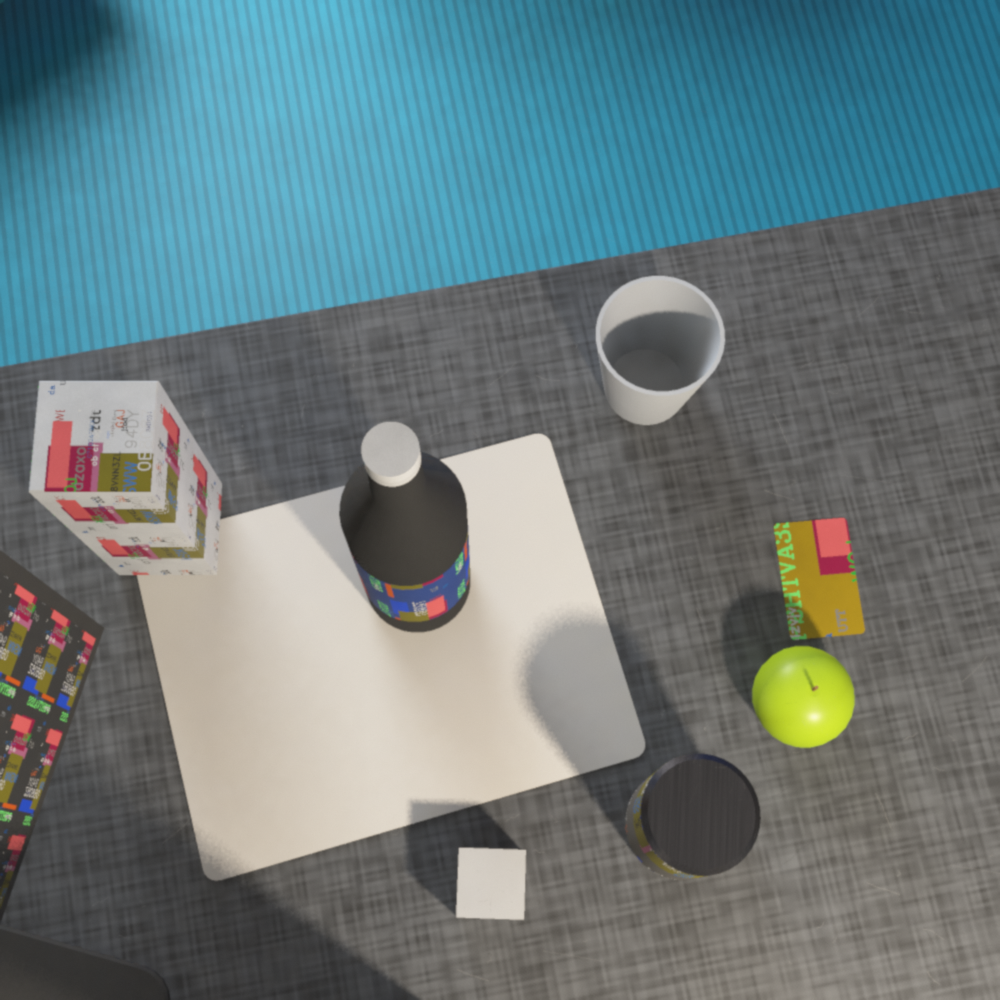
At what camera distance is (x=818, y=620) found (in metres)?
1.02

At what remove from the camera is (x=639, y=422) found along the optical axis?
1.05 metres

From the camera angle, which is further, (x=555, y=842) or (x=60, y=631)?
(x=555, y=842)

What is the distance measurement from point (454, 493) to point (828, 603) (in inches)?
13.12

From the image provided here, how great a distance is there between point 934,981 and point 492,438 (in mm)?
483

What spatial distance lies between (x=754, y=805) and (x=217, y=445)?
0.47 metres

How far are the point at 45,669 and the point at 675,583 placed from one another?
1.477 ft

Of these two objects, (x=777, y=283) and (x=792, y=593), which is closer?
(x=792, y=593)

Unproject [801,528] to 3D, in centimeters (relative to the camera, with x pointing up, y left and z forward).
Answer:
(-2.1, -22.0, 103.6)

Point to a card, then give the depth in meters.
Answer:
(818, 578), 1.026 meters

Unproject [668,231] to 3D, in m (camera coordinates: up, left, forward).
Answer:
(0.336, -0.211, 1.781)

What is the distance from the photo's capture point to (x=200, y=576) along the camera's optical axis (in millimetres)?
1022

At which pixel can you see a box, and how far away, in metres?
[126,476], 0.822 metres

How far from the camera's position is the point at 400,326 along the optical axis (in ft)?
3.54

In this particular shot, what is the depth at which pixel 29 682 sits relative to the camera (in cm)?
75.8

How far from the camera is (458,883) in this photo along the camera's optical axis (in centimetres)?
92.3

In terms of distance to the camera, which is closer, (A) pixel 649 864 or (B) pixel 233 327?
(A) pixel 649 864

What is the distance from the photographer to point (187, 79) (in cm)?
183.6

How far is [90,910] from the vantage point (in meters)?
0.96
